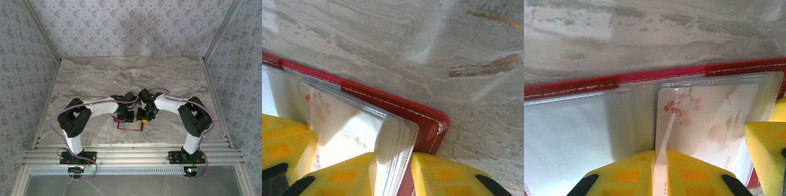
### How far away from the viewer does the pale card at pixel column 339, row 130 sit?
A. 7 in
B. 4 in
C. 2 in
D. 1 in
B.

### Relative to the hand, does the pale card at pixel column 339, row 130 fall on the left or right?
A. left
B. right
A.

